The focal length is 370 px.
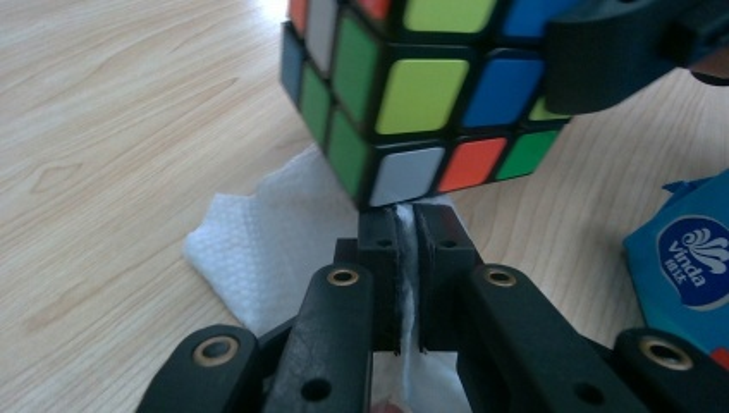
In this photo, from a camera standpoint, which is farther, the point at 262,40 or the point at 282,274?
the point at 262,40

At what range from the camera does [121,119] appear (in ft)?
0.61

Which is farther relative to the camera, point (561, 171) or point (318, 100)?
point (561, 171)

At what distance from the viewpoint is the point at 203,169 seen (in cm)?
17.4

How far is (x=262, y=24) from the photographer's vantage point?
0.838 feet

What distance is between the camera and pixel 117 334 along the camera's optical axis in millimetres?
127

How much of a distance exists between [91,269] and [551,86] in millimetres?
161

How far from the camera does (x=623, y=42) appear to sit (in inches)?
2.41

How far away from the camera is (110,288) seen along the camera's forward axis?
0.14 metres

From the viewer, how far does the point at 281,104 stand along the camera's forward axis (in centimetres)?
20.8

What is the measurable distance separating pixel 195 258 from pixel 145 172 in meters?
0.06

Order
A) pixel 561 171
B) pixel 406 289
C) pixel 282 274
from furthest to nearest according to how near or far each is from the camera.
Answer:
pixel 561 171, pixel 282 274, pixel 406 289

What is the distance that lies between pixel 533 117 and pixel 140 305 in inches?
5.52

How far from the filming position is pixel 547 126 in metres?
0.09

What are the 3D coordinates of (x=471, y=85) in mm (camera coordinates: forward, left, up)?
(68, -20, 22)

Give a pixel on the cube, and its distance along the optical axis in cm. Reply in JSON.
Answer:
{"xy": [404, 95], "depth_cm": 6.4}

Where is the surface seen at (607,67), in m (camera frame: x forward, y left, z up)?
(0.066, -0.043, 0.025)

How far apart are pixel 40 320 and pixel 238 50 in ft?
0.58

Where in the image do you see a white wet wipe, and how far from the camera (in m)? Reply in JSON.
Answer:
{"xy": [258, 250], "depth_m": 0.139}
